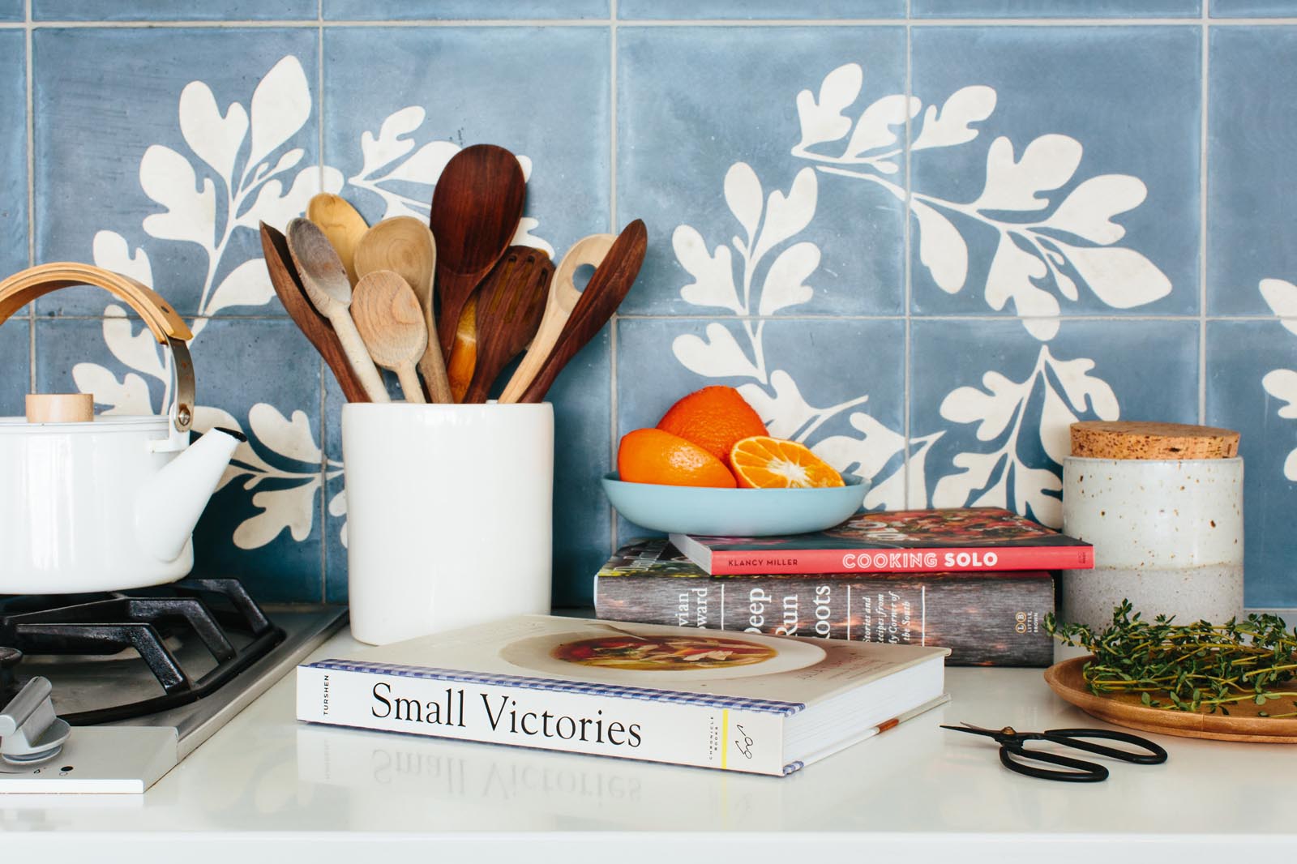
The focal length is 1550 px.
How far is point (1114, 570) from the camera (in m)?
0.94
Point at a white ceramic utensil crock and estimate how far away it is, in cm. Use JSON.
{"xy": [447, 514], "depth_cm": 90.3}
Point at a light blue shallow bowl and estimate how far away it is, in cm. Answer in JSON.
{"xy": [736, 507], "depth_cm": 92.4}
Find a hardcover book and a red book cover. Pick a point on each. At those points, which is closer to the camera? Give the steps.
Hardcover book: at (629, 693), depth ≈ 72.6 cm
Red book cover: at (896, 546), depth ≈ 88.5 cm
Compare the depths: 72.6 < 88.5
Closer: hardcover book
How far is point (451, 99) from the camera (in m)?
1.05
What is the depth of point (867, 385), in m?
1.05
